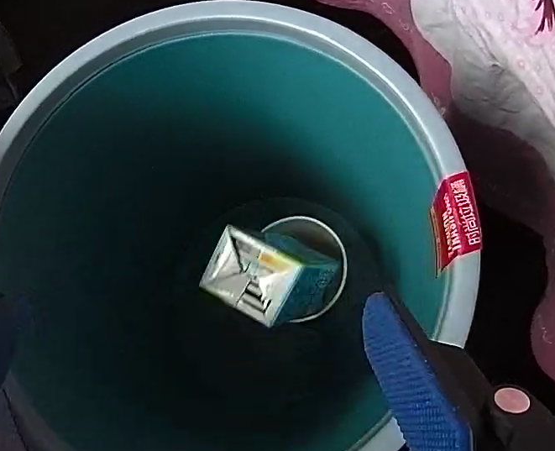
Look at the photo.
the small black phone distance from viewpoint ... not in this picture
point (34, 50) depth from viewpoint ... 822 mm
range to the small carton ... 269 mm
